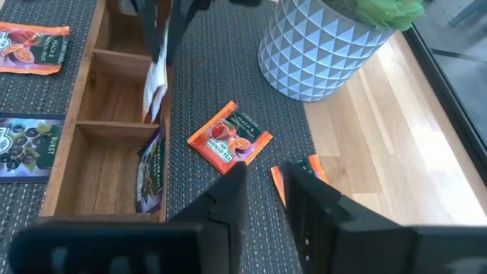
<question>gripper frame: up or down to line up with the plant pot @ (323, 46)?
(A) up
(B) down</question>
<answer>A</answer>
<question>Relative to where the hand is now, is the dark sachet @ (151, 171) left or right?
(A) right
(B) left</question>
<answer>B</answer>
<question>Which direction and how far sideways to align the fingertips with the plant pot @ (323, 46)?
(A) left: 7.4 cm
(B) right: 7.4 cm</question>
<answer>B</answer>
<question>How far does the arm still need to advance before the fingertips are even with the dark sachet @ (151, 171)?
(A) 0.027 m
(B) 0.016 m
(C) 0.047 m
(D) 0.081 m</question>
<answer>D</answer>
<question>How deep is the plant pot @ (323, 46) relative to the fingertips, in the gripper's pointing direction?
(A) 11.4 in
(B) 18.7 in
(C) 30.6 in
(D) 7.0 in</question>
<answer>D</answer>
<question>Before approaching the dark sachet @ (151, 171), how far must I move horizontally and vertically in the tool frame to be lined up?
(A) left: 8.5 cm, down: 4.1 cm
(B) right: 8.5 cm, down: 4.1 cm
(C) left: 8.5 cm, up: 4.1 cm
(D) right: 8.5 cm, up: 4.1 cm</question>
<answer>A</answer>
